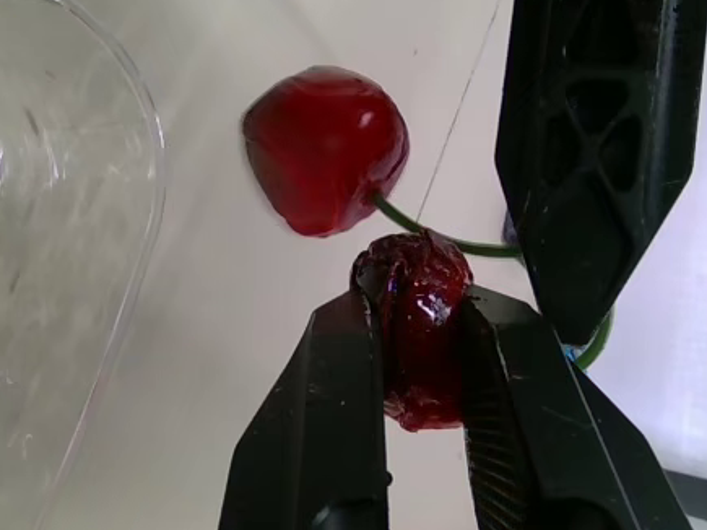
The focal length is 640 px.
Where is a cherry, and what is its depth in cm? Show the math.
Location: (413, 275)
Opposite edges: (406, 235), (429, 429)
Apparent size = sqrt((429 - 406)^2 + (429 - 235)^2) = 195 px
Real size ≈ 3.0 cm
Distance = focal length * real size / apparent size = 640 * 3.0 / 195 = 9.8 cm
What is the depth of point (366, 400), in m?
0.07
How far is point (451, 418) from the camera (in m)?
0.10
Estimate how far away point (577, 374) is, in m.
0.07
